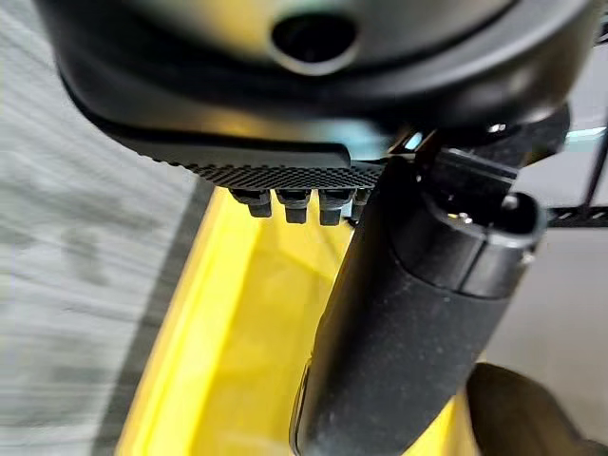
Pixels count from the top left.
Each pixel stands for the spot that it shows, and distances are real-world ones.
Between the spot at pixel <481, 305> and the spot at pixel <505, 256>, what's the distance?
Answer:
1.3 centimeters
Which is farther away in this picture, the spot at pixel <384, 370> or the spot at pixel <510, 133>?
[A] the spot at pixel <510, 133> [B] the spot at pixel <384, 370>
Answer:
[B]
The spot at pixel <405, 155> — depth?
[A] 4.4 centimeters [B] 6.6 centimeters
Answer:
[B]
What's the distance between the spot at pixel <510, 133> and the spot at pixel <405, 155>?
Answer:
2.0 centimeters
distance from camera to the spot at pixel <397, 319>?
[A] 13.2 centimeters [B] 24.7 centimeters [C] 7.1 centimeters [D] 46.2 centimeters
Answer:
[C]
